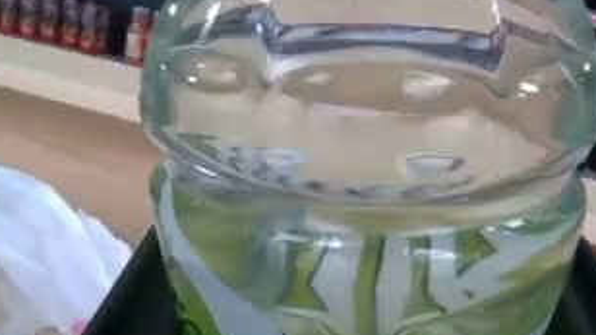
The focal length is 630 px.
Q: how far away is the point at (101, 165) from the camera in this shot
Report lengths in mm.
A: The camera is 618 mm from the point at (101, 165).
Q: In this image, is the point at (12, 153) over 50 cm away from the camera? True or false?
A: true
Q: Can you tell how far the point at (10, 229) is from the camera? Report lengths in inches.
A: The camera is 16.5 in from the point at (10, 229).
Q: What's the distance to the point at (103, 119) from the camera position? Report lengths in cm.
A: 60.4 cm, roughly.
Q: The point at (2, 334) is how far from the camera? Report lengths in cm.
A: Around 42.8 cm.
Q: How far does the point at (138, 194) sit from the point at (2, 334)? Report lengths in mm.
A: The distance is about 208 mm.
